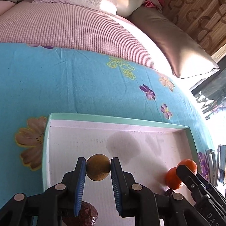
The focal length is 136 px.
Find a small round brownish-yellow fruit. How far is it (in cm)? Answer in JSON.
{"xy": [98, 167], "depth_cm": 11.4}
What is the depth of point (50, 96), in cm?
19.2
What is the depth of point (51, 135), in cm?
16.2
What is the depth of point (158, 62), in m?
0.440
